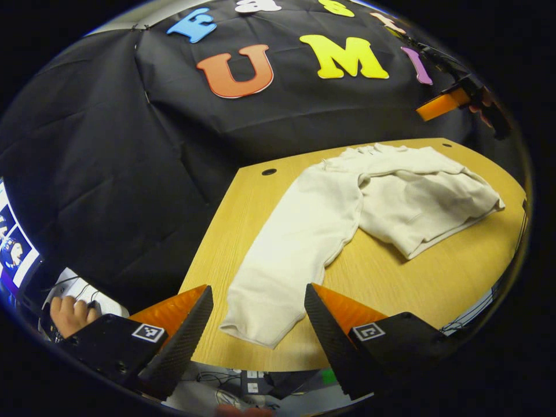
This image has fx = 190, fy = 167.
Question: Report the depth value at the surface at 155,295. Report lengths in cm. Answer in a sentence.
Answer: The camera is separated from the surface at 155,295 by 58.4 cm.

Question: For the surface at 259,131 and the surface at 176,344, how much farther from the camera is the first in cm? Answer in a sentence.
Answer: The difference in camera distance, the surface at 259,131 minus the surface at 176,344, is 63.1 cm.

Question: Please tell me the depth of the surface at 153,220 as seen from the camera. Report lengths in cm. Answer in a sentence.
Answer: The camera sees the surface at 153,220 at a depth of 60.5 cm.

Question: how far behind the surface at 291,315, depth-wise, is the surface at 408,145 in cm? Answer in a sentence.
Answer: Taking the surface at 291,315 as the reference, the surface at 408,145 is farther away by 41.5 cm.

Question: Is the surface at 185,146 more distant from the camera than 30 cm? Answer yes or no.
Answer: Yes.

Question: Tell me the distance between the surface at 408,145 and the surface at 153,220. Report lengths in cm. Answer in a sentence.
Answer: The straight-line distance between the surface at 408,145 and the surface at 153,220 is 109.1 cm.

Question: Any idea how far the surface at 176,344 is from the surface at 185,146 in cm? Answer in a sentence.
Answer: Taking depth into account, the surface at 176,344 and the surface at 185,146 are 81.2 cm apart.

